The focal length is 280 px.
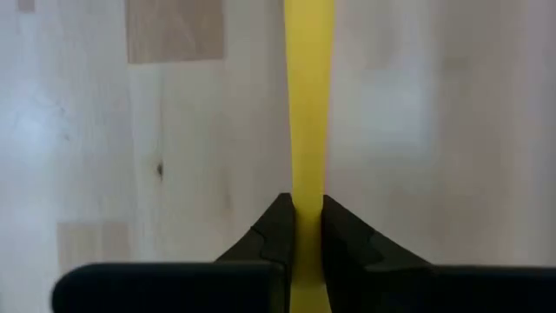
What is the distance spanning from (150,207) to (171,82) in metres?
0.060

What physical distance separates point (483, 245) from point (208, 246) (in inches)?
4.85

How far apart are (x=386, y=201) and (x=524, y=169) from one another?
0.190 feet

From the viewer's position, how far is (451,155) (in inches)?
4.72

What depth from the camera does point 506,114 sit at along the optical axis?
0.116 m

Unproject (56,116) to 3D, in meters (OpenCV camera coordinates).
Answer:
(-0.108, -0.020, 0.136)

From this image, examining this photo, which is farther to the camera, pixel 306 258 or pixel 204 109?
pixel 204 109

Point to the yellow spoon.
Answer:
(308, 104)

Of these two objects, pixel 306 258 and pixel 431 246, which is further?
pixel 431 246

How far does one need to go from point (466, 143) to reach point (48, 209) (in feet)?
0.655

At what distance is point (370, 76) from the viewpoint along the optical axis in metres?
0.121

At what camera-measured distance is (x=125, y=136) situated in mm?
134

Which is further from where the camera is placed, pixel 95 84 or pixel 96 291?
pixel 95 84

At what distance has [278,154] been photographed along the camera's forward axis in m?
0.127

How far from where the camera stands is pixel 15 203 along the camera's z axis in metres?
0.142

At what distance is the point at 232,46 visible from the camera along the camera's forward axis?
125mm

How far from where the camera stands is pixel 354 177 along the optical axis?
0.409 feet

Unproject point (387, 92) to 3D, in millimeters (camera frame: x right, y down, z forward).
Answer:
(47, -28, 120)
